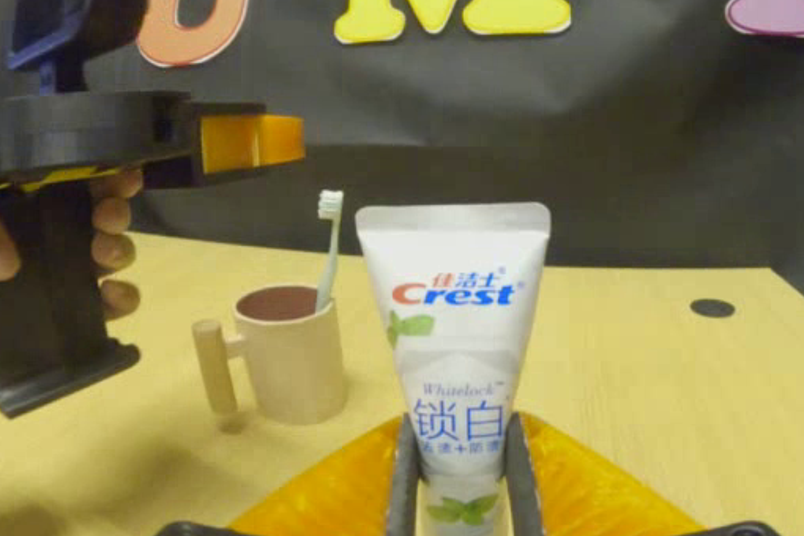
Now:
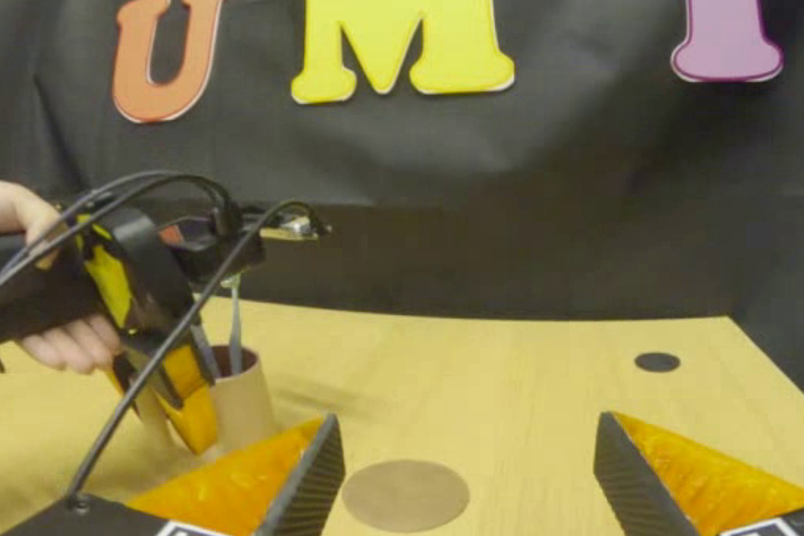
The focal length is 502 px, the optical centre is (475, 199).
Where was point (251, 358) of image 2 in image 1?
[318, 301]
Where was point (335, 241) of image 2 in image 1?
[381, 182]
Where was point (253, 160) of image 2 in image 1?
[292, 100]
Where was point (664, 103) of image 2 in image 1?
[717, 53]
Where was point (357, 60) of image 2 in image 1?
[406, 0]
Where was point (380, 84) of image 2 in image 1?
[431, 24]
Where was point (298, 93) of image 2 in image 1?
[342, 33]
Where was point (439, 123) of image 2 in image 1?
[492, 64]
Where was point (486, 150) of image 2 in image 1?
[541, 91]
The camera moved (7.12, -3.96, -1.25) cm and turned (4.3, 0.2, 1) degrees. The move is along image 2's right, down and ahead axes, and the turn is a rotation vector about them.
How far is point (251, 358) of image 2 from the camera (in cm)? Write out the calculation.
In image 1: (318, 301)
Lens distortion: too large to triangulate
Depth ≈ 38.6 cm
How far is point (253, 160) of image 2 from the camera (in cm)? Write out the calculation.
In image 1: (292, 100)
Lens distortion: too large to triangulate
Depth ≈ 77.2 cm
